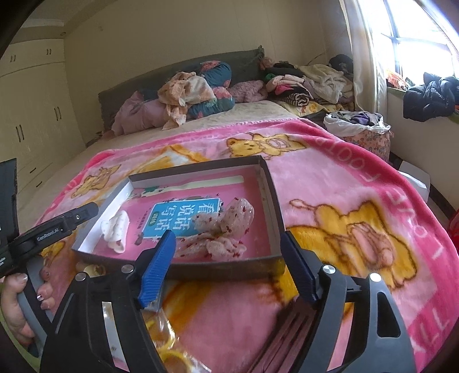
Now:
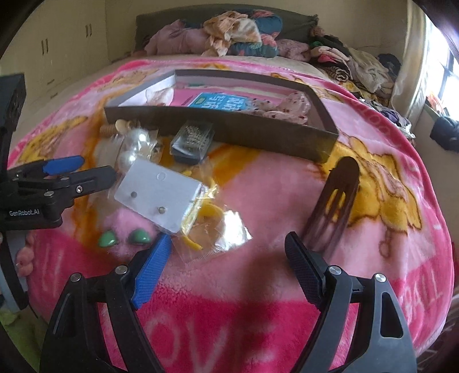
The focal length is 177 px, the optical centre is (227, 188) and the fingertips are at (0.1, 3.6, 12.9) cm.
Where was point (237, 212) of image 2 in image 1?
[196, 355]
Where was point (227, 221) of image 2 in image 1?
[189, 364]
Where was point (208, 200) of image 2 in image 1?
[169, 352]
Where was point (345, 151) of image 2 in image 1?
[310, 239]
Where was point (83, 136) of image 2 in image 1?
[66, 269]
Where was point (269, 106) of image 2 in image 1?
[213, 225]
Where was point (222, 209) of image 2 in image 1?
[182, 356]
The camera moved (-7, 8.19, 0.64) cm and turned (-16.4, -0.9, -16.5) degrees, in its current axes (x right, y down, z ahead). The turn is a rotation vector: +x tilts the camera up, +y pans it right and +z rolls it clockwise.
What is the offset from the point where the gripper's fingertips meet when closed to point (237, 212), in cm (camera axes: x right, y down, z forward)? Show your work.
Same point in image 1: (196, 355)
Lens distortion: too large to triangulate
Estimated depth ~ 13.0 cm
Right of the camera = (x - centre x) * depth / focal length = (237 - 227) * 13.0 / 177 = 0.7 cm
Down from the camera = (y - centre y) * depth / focal length = (212 - 188) * 13.0 / 177 = 1.8 cm
Offset = (right, down, depth) - fingertips = (0.7, 1.8, 13.0) - (0.1, 3.6, 12.9) = (0.6, -1.8, 0.1) cm
Between the fingers? no
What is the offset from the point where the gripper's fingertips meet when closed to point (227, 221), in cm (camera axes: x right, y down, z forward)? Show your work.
Same point in image 1: (189, 364)
Lens distortion: too large to triangulate
Estimated depth ~ 12.2 cm
Right of the camera = (x - centre x) * depth / focal length = (227 - 227) * 12.2 / 177 = 0.0 cm
Down from the camera = (y - centre y) * depth / focal length = (221 - 188) * 12.2 / 177 = 2.3 cm
Offset = (right, down, depth) - fingertips = (0.0, 2.3, 12.2) - (0.1, 3.6, 12.9) = (-0.1, -1.3, -0.7) cm
Between the fingers? maybe
